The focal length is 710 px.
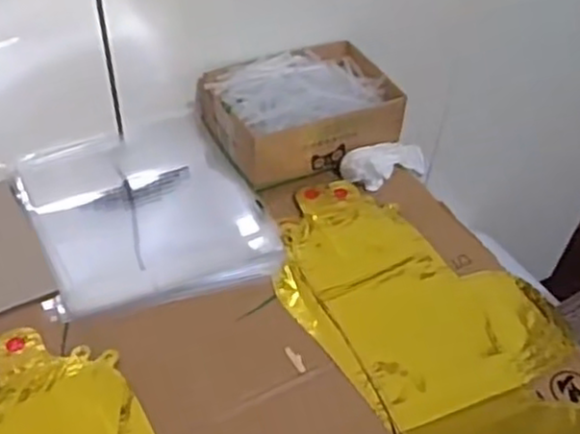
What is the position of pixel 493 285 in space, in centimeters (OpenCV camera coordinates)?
(19.5, 6.6, 67.4)

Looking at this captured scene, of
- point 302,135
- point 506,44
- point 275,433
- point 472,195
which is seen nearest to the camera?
point 275,433

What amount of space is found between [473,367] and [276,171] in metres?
0.274

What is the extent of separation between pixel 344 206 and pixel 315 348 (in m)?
0.173

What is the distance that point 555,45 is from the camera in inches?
52.94

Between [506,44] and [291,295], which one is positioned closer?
[291,295]

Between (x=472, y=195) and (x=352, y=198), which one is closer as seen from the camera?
(x=352, y=198)

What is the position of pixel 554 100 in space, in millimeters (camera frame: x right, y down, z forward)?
(517, -226, 1406)

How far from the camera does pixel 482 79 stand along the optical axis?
1.450 m

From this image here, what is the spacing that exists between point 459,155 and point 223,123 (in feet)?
2.985

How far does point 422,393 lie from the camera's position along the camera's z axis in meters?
0.588

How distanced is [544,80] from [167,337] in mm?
1046

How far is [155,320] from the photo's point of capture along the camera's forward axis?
24.99 inches

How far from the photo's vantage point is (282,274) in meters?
0.671

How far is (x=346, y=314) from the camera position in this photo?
0.642 meters

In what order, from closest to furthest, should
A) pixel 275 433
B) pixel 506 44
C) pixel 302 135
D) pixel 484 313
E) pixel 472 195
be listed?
1. pixel 275 433
2. pixel 484 313
3. pixel 302 135
4. pixel 506 44
5. pixel 472 195

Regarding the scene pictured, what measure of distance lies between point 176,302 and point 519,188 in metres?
1.076

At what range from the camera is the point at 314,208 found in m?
0.732

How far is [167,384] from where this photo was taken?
583 mm

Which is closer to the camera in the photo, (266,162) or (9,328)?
(9,328)

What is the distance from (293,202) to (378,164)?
103 mm

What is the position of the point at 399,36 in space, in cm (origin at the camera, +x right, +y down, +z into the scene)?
(22.0, -35.9, 145.6)

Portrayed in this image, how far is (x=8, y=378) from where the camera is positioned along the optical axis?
0.579m
